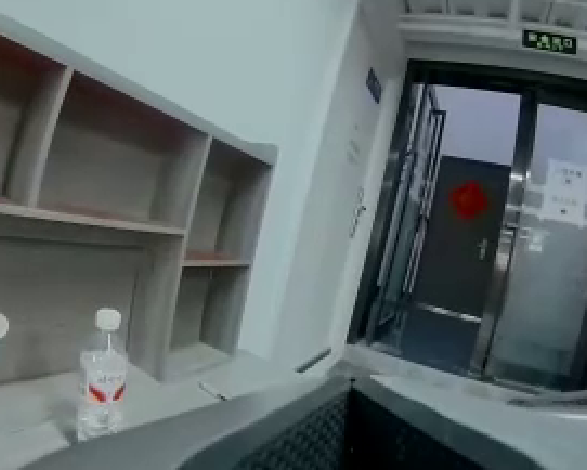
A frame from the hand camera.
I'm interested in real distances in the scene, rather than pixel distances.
As the crow flies, the spot at pixel (445, 219) to the spot at pixel (274, 70) is 1.98 m.
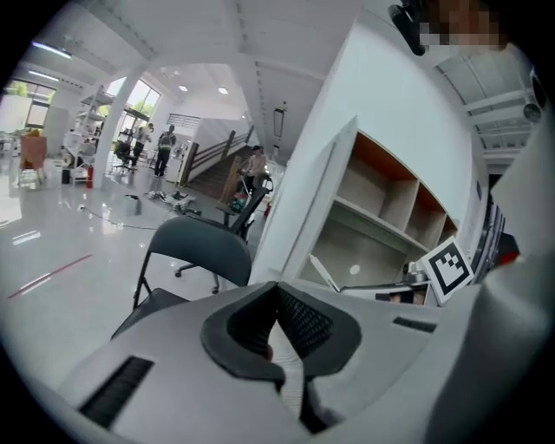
As the crow flies, the spot at pixel (238, 110) to the spot at pixel (224, 168) is 2.01 m.
